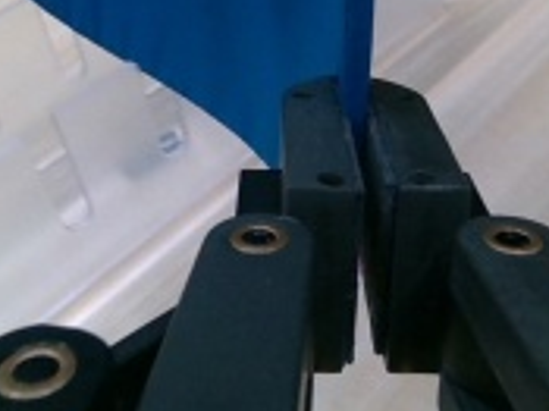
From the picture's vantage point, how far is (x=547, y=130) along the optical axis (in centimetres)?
24.3

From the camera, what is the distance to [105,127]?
20.4cm

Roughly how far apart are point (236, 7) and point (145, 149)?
7.0cm

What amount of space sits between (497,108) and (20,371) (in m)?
0.23

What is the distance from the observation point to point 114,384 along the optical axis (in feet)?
0.21

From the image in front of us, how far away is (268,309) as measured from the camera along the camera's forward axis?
0.216 feet

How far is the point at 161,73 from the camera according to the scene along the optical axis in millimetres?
197

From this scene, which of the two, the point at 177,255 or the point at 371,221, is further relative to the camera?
the point at 177,255

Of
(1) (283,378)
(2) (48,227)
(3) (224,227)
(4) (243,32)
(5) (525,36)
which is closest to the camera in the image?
(1) (283,378)

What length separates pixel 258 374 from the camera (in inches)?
2.30

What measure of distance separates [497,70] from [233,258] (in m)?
0.22

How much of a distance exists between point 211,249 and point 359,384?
0.14m

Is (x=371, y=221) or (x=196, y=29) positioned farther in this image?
(x=196, y=29)

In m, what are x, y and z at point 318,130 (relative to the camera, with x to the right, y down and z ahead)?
(0.006, -0.011, 0.095)

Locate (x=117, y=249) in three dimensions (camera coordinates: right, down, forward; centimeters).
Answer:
(-5.3, 1.4, 23.5)

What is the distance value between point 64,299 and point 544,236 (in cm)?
18.5

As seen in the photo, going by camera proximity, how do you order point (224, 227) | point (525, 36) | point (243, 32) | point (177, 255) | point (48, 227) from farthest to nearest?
point (525, 36), point (177, 255), point (48, 227), point (243, 32), point (224, 227)

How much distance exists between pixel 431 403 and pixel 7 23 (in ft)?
0.60

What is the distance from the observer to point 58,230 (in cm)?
21.2

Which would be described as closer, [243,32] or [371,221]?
[371,221]

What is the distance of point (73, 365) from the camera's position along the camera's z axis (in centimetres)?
6.3

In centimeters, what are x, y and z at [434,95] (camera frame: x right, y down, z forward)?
(6.3, -4.3, 26.3)

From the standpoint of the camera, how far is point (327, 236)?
8.3cm
